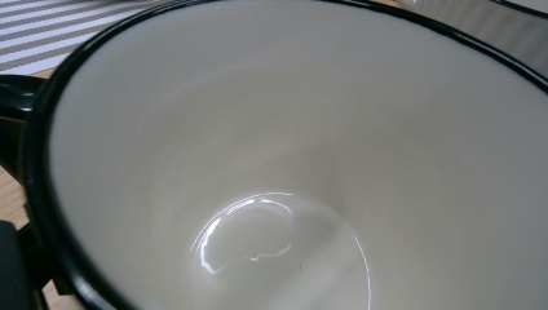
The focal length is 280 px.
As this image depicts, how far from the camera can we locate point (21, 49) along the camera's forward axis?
8.87 inches
